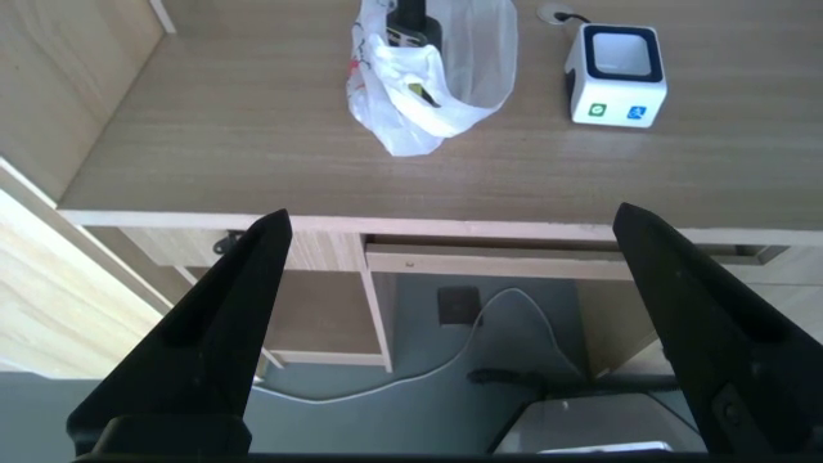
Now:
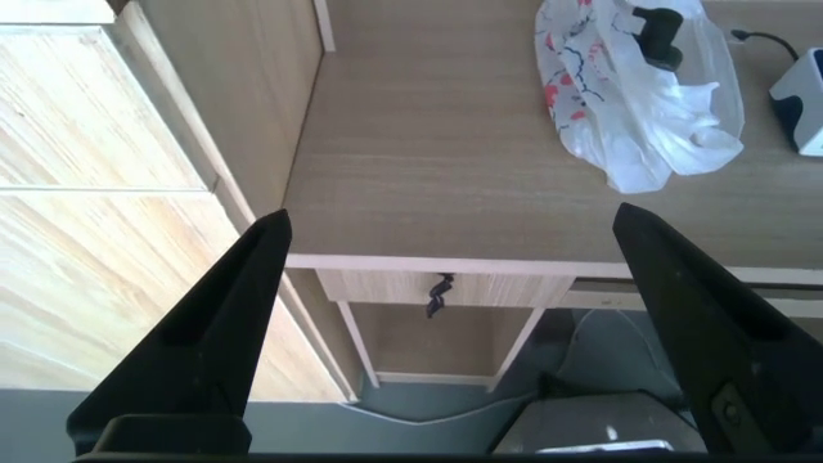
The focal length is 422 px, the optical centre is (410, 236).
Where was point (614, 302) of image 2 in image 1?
[417, 265]
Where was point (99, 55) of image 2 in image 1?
out of view
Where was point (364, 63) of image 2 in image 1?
[201, 45]
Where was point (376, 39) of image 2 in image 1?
[220, 23]
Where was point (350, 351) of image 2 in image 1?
hidden
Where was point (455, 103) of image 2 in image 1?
[272, 79]
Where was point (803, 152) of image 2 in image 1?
[574, 119]
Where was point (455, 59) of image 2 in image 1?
[288, 41]
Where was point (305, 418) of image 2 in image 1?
hidden
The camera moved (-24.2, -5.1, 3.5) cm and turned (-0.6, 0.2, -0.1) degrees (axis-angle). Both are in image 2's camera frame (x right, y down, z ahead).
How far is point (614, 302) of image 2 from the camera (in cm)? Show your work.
Same point in image 1: (417, 265)
Lens distortion: small
Corrected for the turn = (417, 265) rotated by (0.6, -0.2, 0.1) degrees = (415, 261)
Shift in x = 415 − 614 = -199 px
Pixels from centre = 415 − 410 = 5 px
Depth = (focal length × move right − pixels from centre × move ahead) / shift = (422 × (-24.2) − 5 × 3.5) / (-199) = (-10212.4 − 17.5) / (-199) = -10229.9 / (-199) = 51.4 cm
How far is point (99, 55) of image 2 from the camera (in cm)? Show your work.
Same point in image 1: out of view, so can't triangulate
Depth ≈ 20.7 cm
